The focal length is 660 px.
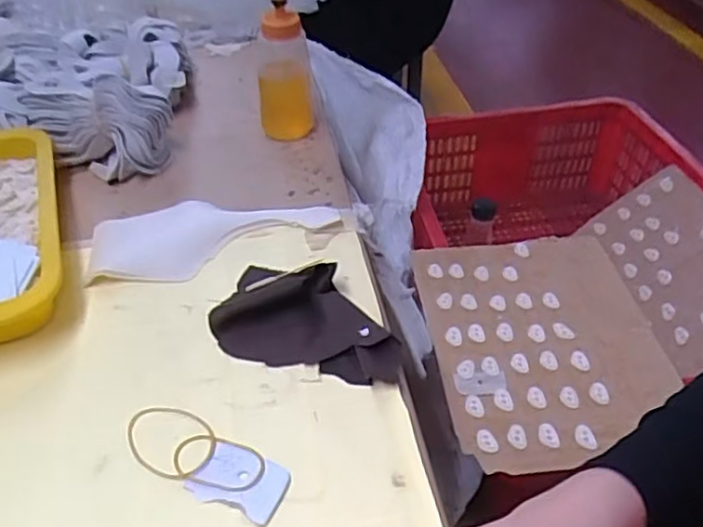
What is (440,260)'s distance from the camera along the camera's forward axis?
815mm

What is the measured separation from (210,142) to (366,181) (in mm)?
343

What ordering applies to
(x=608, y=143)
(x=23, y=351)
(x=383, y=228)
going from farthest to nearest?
(x=608, y=143)
(x=383, y=228)
(x=23, y=351)

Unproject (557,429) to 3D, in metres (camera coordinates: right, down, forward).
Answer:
(0.196, 0.159, 0.628)

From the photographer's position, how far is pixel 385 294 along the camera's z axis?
23.58 inches

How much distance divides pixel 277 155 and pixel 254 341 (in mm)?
243

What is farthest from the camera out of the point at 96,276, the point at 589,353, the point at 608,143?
the point at 608,143

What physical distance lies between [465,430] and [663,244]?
1.622 feet

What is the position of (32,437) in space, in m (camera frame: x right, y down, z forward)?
(-0.191, 0.104, 0.385)

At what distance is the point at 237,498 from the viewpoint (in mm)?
357

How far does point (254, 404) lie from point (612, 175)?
3.111 feet

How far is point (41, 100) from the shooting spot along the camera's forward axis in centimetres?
59.9

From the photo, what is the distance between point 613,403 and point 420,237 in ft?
2.02

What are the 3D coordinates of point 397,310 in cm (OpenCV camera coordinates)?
(4.3, 4.5, 62.0)

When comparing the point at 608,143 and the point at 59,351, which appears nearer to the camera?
the point at 59,351

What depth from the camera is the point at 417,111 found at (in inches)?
35.14

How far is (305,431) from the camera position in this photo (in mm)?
390

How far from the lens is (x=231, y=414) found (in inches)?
15.66

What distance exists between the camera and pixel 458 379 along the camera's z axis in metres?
0.68

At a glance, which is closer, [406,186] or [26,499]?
[26,499]

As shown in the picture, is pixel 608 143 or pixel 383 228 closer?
pixel 383 228

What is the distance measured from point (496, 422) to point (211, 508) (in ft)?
1.17

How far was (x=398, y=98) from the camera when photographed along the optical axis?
88.0cm
